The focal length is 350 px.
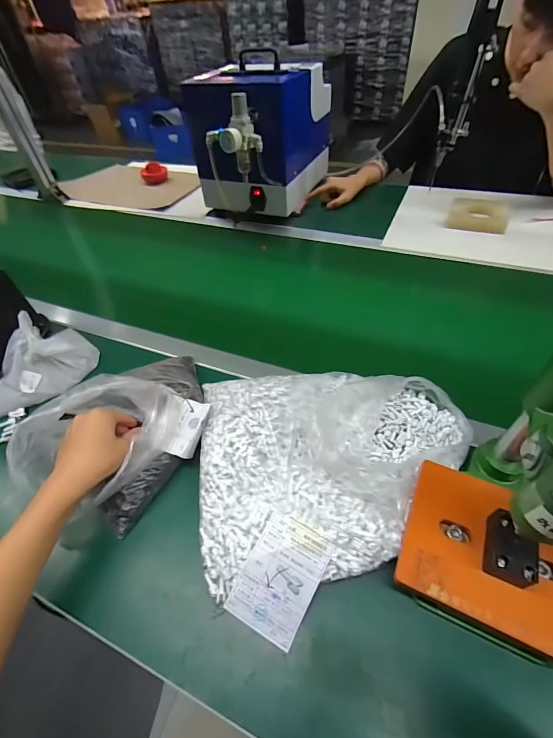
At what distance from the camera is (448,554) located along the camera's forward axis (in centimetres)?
33.1

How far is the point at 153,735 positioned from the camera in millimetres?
440

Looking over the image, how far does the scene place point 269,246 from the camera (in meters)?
1.146

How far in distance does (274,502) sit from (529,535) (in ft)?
0.766

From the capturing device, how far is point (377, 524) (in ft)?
1.210

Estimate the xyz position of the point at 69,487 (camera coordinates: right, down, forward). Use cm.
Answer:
(-21.6, 12.3, 36.3)

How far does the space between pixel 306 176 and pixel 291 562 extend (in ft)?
2.916

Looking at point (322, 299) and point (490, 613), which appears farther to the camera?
point (322, 299)

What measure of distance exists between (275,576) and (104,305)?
1316mm

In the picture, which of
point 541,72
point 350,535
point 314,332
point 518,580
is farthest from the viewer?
point 314,332

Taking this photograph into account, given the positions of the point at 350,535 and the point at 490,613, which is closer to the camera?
the point at 490,613

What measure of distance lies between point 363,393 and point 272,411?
0.398ft

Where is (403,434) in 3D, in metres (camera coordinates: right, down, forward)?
(0.168, 0.086, 0.458)

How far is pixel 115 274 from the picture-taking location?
1292 mm

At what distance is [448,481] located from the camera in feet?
1.227

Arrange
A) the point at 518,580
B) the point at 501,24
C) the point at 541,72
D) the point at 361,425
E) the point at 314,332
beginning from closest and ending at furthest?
the point at 518,580 < the point at 361,425 < the point at 541,72 < the point at 501,24 < the point at 314,332

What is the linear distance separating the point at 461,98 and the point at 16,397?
0.959 metres

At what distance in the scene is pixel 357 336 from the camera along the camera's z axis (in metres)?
1.236

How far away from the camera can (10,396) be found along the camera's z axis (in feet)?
1.747

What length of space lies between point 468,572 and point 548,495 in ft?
0.467

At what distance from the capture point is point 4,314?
0.557 metres

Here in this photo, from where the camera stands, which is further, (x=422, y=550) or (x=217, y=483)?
(x=217, y=483)

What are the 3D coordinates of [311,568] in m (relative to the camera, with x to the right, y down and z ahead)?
(0.036, 0.202, 0.351)
